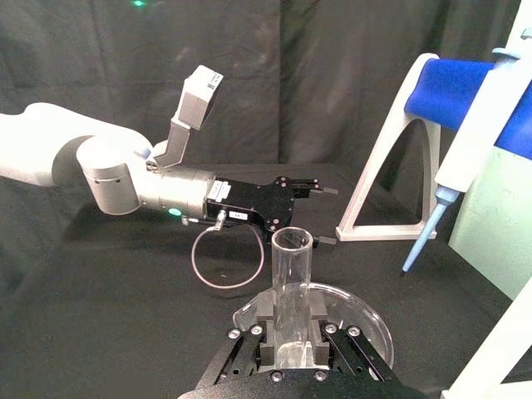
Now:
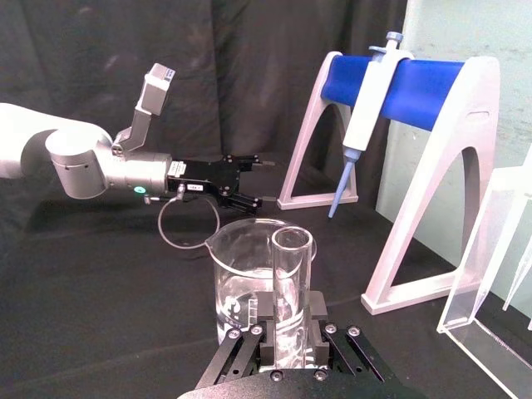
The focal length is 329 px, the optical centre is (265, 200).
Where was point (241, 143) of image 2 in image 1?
[301, 151]
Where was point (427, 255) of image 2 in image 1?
out of view
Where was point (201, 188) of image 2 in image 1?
[245, 217]
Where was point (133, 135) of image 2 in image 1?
[169, 151]
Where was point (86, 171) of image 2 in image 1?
[117, 186]
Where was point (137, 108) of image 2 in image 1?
[174, 120]
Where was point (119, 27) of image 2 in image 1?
[181, 21]
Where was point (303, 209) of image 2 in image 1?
[367, 244]
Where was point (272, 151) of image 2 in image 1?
[335, 163]
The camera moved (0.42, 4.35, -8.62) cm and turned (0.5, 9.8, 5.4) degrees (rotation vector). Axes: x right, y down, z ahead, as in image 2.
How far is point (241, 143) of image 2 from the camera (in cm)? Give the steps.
Same point in image 1: (301, 151)
Lens distortion: small
With the camera's turn undone = (301, 151) rotated by (-0.5, -9.8, -5.4) degrees = (240, 154)
Disparity in y = 154 - 143 = 11 px
Pixels from centre = 154 - 200 = -46 px
Depth = (focal length * move down - pixels from centre * move ahead) / disparity = (329 * 4.35 - (-46) * (-8.62)) / 11 = (1431.15 - 396.52) / 11 = 1034.63 / 11 = 94.1 cm
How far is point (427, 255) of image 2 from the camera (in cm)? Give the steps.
Same point in image 1: out of view, so can't triangulate
Depth ≈ 49.7 cm
